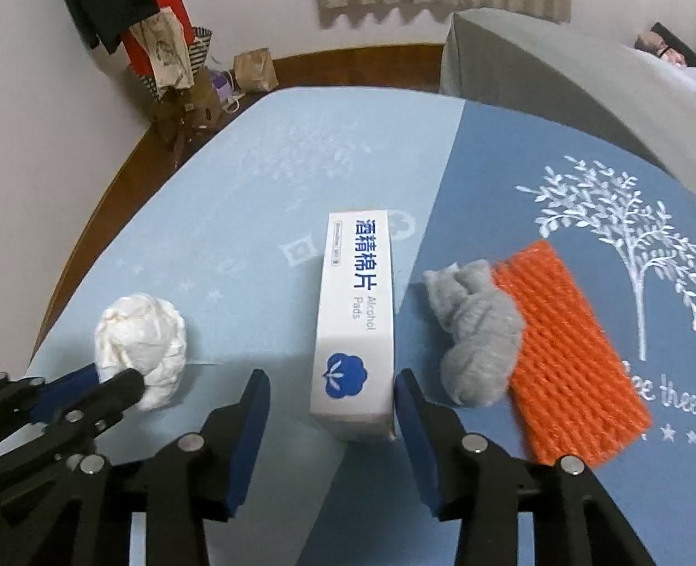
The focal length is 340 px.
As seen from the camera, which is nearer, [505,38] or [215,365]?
[215,365]

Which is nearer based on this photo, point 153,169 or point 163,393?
point 163,393

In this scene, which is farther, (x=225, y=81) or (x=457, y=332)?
(x=225, y=81)

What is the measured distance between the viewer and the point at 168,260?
248 mm

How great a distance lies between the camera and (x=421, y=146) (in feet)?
0.988

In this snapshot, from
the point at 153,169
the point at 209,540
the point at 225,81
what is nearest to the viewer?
the point at 209,540

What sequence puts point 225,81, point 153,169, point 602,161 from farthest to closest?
1. point 225,81
2. point 153,169
3. point 602,161

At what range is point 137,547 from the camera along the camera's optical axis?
12.1 centimetres

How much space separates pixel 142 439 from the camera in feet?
0.535

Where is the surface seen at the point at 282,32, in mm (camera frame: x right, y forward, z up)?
(-358, 1565, 1458)

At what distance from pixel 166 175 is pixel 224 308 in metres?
1.503

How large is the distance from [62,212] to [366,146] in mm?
1069

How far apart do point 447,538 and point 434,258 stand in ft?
0.550

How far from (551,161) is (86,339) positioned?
443mm

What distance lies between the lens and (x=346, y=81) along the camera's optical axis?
5.684ft

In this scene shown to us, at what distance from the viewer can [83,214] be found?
911 millimetres

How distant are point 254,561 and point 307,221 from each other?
0.226 meters

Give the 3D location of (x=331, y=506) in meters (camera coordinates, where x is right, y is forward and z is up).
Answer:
(-0.007, 0.140, -0.108)

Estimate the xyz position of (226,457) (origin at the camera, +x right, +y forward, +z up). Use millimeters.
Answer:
(-28, 69, -41)

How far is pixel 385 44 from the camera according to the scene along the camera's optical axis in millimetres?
1674

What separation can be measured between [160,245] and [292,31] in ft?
6.381

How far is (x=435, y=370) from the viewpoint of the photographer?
0.580 feet

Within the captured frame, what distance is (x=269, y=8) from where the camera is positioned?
1425mm
